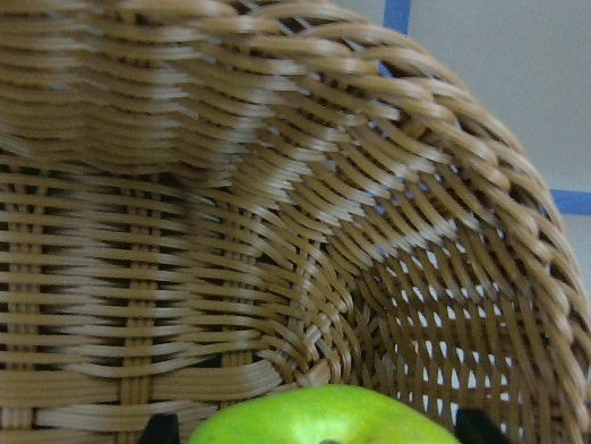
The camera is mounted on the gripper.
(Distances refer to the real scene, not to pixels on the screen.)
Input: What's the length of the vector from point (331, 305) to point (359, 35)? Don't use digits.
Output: Ten centimetres.
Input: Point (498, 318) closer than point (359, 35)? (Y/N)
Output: N.
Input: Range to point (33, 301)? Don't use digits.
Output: Fifteen centimetres.
